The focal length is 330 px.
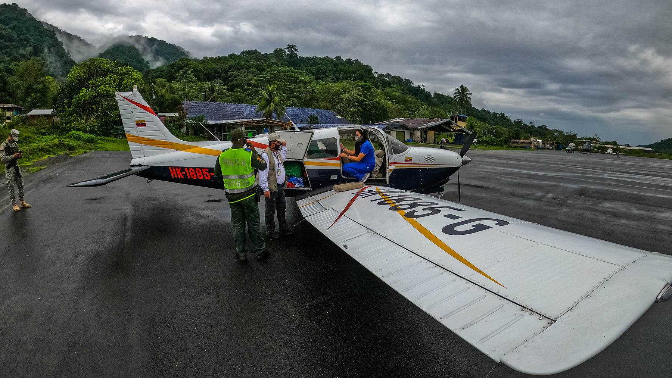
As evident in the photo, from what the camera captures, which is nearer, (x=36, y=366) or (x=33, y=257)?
(x=36, y=366)

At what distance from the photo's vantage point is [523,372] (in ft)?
4.46

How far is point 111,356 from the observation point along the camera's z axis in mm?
2963

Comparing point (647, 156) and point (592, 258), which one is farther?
point (647, 156)

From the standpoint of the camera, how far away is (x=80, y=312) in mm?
3639

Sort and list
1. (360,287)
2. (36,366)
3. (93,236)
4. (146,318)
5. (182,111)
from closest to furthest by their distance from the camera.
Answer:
1. (36,366)
2. (146,318)
3. (360,287)
4. (93,236)
5. (182,111)

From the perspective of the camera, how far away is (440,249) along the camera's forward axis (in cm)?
291

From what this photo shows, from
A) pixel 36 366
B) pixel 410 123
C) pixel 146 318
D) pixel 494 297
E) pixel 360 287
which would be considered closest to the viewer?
pixel 494 297

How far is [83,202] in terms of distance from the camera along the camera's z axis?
27.6 ft

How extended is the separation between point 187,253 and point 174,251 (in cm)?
27

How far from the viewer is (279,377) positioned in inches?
109

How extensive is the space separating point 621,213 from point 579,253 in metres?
9.25

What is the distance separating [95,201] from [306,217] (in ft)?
22.3

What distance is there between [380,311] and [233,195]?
104 inches

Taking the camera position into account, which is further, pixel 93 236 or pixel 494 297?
pixel 93 236

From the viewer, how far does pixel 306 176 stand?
660cm

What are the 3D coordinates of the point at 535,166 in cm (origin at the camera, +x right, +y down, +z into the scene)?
(1396, -157, 2288)

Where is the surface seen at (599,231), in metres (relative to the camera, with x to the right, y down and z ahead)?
(5.87, 0.96, 7.29)

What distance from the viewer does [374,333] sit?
11.3 feet

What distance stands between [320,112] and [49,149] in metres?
35.5

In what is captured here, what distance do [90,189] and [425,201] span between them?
1064 centimetres

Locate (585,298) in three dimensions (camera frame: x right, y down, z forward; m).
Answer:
(1.47, 0.65, 1.93)

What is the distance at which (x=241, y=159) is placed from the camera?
4750mm
